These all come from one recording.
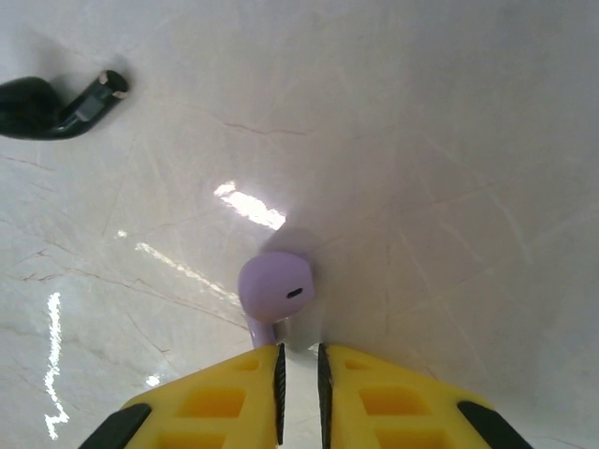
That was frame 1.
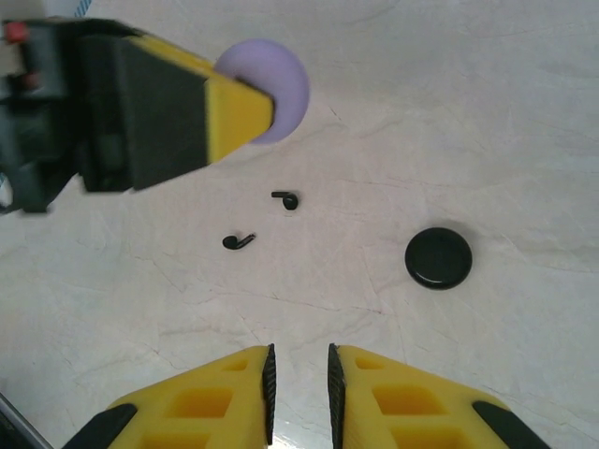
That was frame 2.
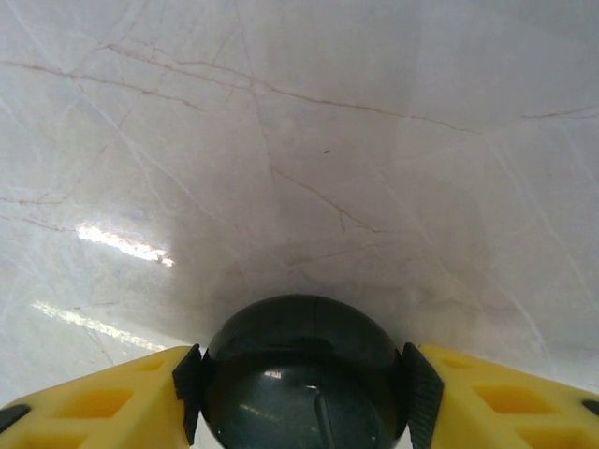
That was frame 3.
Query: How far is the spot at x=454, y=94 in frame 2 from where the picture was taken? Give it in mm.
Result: 327
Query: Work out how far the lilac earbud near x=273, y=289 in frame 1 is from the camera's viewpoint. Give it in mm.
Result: 77
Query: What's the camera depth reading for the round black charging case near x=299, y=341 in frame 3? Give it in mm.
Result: 77
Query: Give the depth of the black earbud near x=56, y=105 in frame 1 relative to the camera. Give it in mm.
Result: 81
